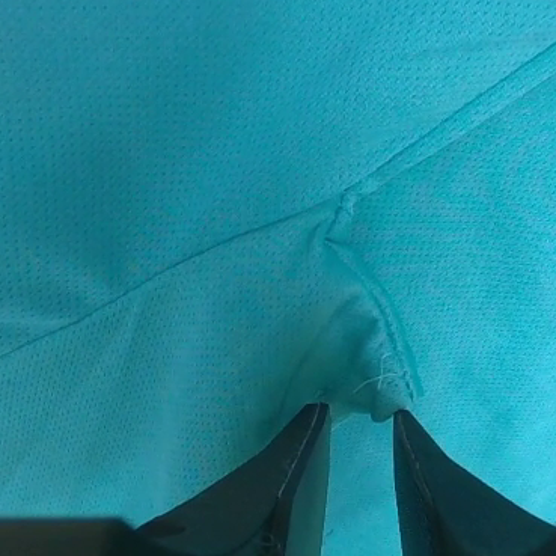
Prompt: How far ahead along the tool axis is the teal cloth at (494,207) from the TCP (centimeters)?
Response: 3.5 cm

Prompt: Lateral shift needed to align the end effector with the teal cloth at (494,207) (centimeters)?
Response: Right 3.3 cm

